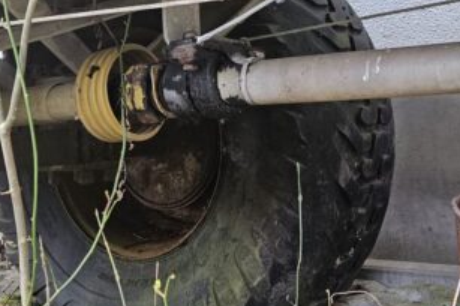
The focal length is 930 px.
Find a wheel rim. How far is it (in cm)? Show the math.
Location: (147, 191)
Edges: (75, 222), (221, 158)
Size in the image = sqrt((221 - 75)**2 + (222 - 158)**2) = 159 px
Actual size ~ 43.9 cm
Distance from the camera = focal length * actual size / size in the image = 930 * 43.9 / 159 = 256.8 cm
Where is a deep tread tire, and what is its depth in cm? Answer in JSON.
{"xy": [249, 209], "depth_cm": 224.9}
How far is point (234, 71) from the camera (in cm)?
188.9
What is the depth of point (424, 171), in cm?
320.2
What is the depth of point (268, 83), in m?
1.838
